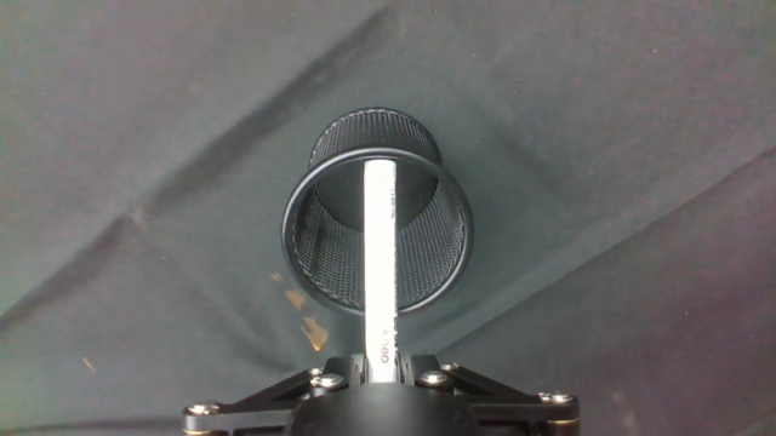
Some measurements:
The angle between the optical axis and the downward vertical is 22°.
